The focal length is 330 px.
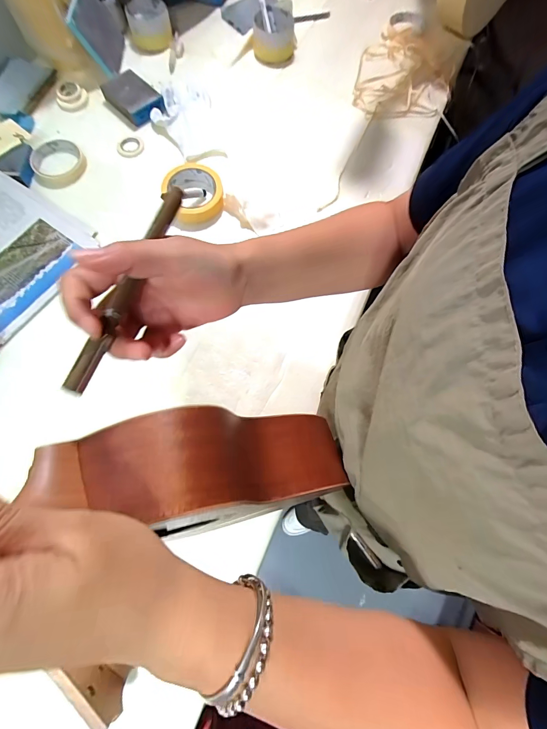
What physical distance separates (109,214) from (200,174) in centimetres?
16.7

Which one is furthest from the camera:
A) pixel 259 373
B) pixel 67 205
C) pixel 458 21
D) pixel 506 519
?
pixel 458 21

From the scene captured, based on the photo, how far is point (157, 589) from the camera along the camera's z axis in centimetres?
14.0

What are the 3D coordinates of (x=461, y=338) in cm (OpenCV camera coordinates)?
(9.3, -1.3, 16.2)

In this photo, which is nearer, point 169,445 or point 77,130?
point 169,445

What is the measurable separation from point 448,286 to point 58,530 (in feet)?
0.699

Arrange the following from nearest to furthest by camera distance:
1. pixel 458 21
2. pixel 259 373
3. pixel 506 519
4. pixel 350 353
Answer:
pixel 506 519, pixel 350 353, pixel 259 373, pixel 458 21

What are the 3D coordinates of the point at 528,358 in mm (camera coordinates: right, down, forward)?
(108, -2, 140)

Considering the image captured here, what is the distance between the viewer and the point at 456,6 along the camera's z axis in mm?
609

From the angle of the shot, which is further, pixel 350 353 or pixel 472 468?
pixel 350 353

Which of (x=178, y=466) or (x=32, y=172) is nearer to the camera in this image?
(x=178, y=466)

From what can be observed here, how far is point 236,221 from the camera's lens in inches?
22.24

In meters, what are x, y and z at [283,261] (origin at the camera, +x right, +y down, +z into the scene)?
(0.008, -0.083, 0.264)

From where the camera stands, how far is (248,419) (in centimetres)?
27.6

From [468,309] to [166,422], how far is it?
171 mm

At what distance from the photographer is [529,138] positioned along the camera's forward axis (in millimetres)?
163

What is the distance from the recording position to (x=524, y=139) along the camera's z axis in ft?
0.545

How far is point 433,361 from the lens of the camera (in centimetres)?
17.4

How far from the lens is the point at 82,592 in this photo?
0.124 m

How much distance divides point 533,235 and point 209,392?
0.399m

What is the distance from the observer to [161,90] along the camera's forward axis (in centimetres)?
62.5

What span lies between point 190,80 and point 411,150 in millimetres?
442

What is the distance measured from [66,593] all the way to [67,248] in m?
0.554
